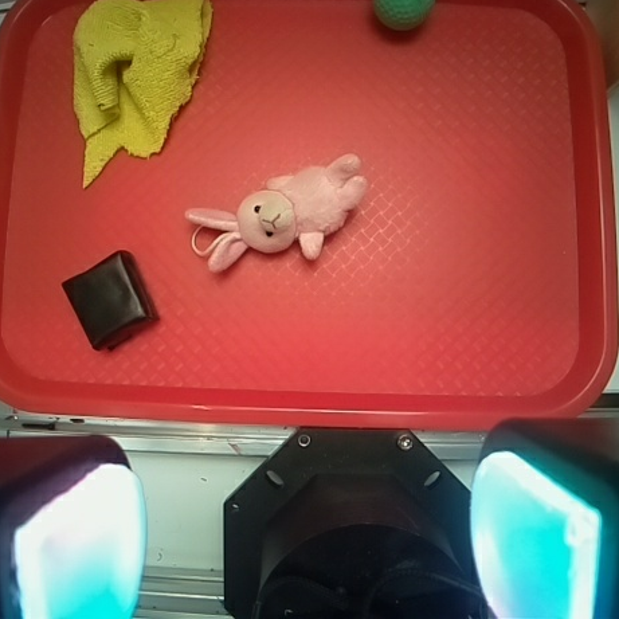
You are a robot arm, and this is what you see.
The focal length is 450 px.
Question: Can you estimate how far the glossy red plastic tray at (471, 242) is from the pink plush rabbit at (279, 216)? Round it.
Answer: Approx. 13 centimetres

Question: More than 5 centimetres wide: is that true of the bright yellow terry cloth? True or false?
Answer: True

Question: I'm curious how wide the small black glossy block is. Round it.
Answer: Approx. 4 centimetres

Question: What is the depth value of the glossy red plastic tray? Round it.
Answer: Approx. 28 centimetres

